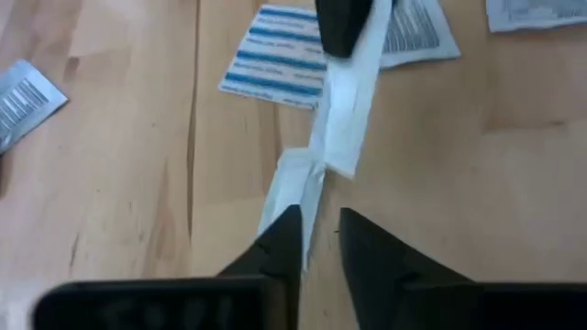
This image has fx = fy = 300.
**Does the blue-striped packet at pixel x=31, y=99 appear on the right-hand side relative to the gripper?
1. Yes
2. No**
2. No

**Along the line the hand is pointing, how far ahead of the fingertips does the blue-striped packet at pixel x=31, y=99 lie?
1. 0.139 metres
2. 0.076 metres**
2. 0.076 metres

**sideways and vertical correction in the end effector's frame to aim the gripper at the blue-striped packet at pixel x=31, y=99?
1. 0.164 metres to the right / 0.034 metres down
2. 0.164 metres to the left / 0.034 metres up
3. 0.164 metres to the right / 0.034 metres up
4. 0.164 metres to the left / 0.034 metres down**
2. 0.164 metres to the left / 0.034 metres up

